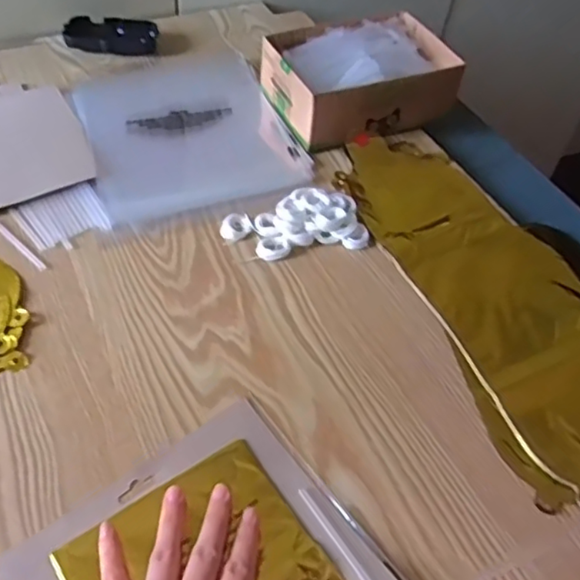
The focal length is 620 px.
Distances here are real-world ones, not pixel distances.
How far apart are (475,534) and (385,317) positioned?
176mm

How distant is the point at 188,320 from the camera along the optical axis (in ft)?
1.650

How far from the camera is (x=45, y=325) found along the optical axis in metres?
0.488

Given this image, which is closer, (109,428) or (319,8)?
(109,428)

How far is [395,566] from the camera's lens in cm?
39.4

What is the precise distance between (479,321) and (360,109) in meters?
0.251

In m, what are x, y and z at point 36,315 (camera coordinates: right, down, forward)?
(-0.205, 0.020, 0.492)

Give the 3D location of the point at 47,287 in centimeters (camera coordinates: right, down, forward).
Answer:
(-20.4, -0.3, 51.1)

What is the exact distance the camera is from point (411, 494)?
0.431 meters

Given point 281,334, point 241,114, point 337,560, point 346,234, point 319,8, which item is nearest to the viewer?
point 337,560

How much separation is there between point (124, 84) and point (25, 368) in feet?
1.238

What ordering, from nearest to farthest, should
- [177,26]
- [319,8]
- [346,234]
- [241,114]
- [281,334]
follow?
[281,334]
[346,234]
[241,114]
[177,26]
[319,8]

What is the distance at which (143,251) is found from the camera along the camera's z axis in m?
0.543

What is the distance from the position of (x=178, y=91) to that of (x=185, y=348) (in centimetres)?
34.4

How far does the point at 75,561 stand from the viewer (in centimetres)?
37.8

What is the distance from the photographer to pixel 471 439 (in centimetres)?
45.9

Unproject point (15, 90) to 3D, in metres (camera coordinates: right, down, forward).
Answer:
(-0.309, -0.224, 0.669)

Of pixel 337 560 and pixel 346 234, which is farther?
pixel 346 234

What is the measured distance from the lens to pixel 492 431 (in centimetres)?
46.6

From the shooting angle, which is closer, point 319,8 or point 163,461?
point 163,461

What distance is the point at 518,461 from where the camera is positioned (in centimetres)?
45.3

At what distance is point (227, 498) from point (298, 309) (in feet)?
0.568

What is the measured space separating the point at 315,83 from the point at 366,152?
8.7 cm
